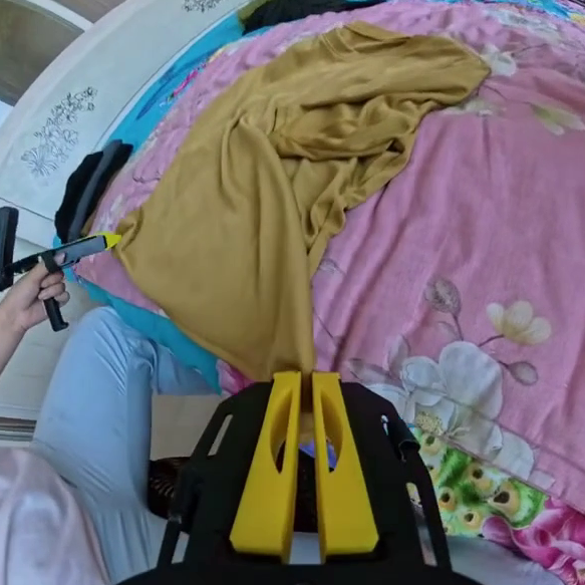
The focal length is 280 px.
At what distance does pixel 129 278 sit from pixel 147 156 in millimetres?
413

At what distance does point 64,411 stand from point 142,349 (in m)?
0.23

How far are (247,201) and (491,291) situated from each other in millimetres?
289

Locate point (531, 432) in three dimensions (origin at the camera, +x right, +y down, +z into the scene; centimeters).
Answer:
(17.2, 8.7, 13.9)

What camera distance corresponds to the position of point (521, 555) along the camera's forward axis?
12.6cm

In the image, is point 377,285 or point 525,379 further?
point 377,285

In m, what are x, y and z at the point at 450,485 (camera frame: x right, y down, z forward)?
(0.134, 0.151, 0.173)

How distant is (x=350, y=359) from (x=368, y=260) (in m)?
0.09

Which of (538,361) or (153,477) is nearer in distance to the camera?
(538,361)

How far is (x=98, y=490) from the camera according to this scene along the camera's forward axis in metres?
0.27

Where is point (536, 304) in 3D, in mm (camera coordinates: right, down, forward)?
(180, -4, 166)

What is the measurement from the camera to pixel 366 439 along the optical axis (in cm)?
7.5

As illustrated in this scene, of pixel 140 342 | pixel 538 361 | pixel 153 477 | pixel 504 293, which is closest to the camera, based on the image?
pixel 538 361

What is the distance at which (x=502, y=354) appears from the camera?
0.547 ft

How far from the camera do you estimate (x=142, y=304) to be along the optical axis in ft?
1.51

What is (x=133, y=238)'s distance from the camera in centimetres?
48.3

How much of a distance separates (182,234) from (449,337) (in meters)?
0.37

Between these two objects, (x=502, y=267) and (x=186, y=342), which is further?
(x=186, y=342)

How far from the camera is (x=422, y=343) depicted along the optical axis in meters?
0.20

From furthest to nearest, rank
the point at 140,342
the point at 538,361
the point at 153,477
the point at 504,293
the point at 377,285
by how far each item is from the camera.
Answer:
the point at 140,342 → the point at 153,477 → the point at 377,285 → the point at 504,293 → the point at 538,361

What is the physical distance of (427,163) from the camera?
261 mm

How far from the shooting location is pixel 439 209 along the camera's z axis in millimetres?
238

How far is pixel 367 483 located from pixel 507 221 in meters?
0.24
